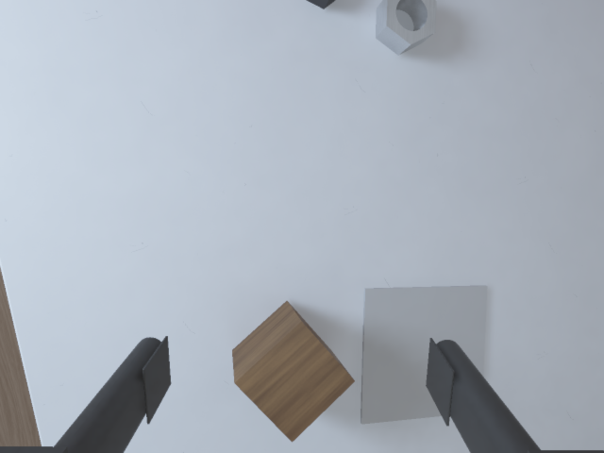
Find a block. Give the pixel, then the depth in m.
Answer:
[289,371], 0.235 m

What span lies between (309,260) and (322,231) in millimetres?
24

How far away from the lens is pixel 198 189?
10.67 inches

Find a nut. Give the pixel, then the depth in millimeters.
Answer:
(395, 32), 274 millimeters

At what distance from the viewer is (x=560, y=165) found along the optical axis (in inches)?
13.08

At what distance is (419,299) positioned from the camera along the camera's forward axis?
30.8 centimetres

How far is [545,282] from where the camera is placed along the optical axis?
33.5 cm

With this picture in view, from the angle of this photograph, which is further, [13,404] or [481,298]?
[13,404]

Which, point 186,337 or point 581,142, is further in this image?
point 581,142

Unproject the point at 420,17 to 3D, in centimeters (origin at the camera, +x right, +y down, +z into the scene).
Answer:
(8.9, -15.7, 28.7)

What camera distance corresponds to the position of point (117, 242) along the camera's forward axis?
0.262 m

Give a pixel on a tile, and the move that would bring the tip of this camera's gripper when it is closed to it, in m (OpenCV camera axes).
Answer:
[407,344], offset (0.086, 0.040, 0.150)

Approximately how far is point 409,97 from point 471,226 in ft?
0.384

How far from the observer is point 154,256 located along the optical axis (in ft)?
0.876

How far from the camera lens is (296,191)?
28.6cm

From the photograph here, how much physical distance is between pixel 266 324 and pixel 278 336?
1.45 inches

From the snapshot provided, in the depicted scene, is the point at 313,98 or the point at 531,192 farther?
the point at 531,192

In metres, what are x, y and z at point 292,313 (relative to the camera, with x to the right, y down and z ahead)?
(-0.007, 0.059, 0.257)

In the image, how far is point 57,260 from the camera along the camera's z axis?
10.02 inches

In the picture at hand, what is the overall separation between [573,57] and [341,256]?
267 mm
